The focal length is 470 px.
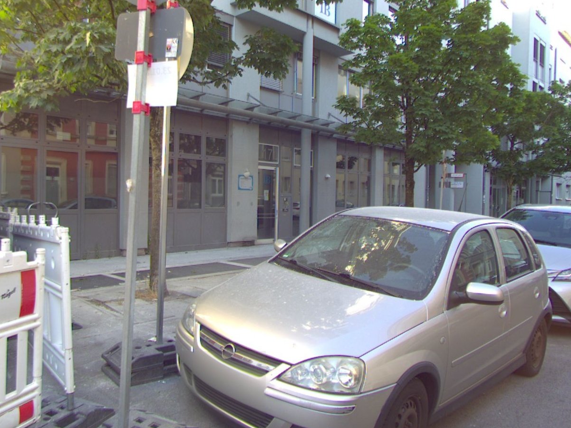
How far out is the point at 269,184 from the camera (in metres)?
17.6

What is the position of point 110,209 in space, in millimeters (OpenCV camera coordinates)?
(-3906, -85, 10134)

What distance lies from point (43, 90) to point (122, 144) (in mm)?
2043

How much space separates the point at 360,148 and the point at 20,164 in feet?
55.8

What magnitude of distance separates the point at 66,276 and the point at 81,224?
2.33 meters

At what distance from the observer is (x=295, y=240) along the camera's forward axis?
4.10 metres

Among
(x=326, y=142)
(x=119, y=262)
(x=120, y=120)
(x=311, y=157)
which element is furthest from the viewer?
(x=326, y=142)

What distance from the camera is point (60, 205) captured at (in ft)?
30.3

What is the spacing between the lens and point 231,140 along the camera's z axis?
42.2 feet

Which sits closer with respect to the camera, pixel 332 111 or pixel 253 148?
pixel 253 148

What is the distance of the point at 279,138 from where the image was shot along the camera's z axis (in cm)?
1458

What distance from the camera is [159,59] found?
2.29 m

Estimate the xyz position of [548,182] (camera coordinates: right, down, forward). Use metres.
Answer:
(20.90, -2.49, 41.69)

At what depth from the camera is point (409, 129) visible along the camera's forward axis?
12171 millimetres

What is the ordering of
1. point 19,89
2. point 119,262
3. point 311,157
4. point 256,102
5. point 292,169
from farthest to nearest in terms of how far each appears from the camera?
point 292,169 > point 311,157 > point 256,102 > point 119,262 > point 19,89

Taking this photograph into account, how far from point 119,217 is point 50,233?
1.62m

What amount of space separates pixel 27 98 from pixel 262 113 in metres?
7.68

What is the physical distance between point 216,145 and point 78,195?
4.78 metres

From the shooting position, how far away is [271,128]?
14324 millimetres

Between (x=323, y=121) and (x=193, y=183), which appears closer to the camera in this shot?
(x=193, y=183)

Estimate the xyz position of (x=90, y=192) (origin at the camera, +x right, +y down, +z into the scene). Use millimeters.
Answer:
(-4202, -438, 9716)

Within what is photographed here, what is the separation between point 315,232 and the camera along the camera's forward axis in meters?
4.12

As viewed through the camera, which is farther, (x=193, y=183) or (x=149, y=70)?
(x=193, y=183)
